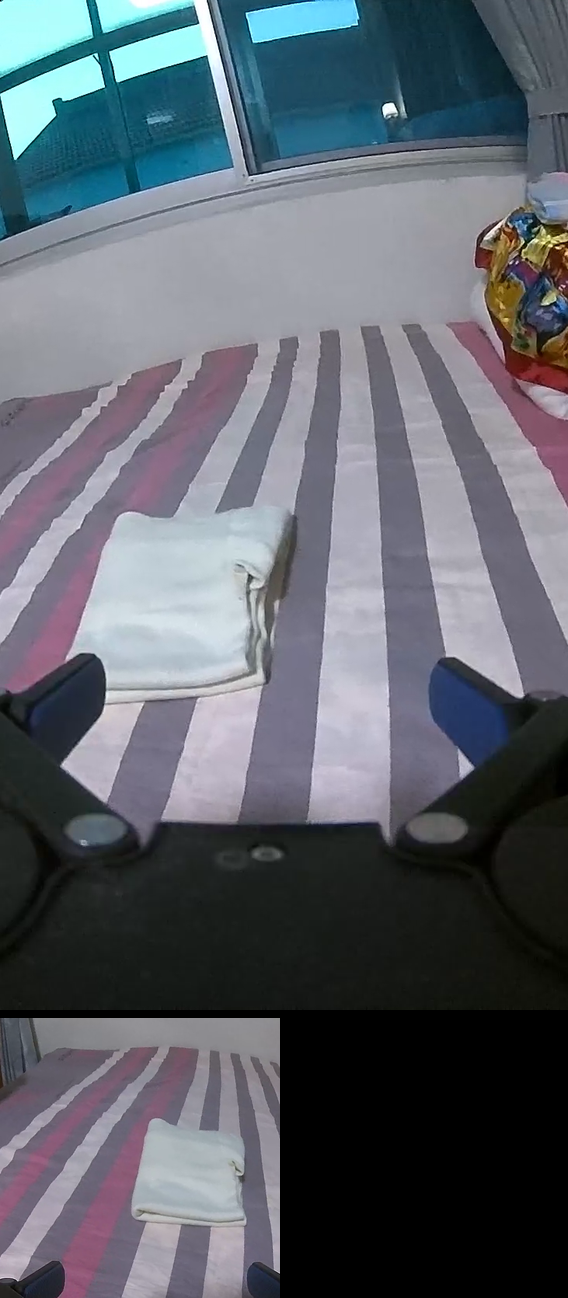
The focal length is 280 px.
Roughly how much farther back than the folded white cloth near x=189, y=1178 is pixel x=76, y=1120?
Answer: roughly 24.7 cm
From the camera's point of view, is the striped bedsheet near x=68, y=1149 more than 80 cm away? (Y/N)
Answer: N
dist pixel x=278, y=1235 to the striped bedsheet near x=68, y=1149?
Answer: roughly 46.6 cm
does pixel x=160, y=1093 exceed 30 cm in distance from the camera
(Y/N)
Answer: Y
